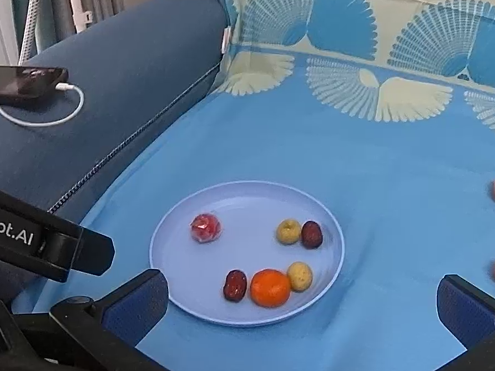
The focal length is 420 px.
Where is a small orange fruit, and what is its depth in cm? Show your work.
Position in the image: (271, 285)
Edge pixels: (250, 288), (291, 288)
Size in pixels = 291 - 250 = 41 px
True size ~ 3.7 cm
Depth = focal length * true size / size in pixels = 420 * 3.7 / 41 = 37.9 cm
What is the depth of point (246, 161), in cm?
56.1
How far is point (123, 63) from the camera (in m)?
0.523
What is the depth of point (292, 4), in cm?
72.3
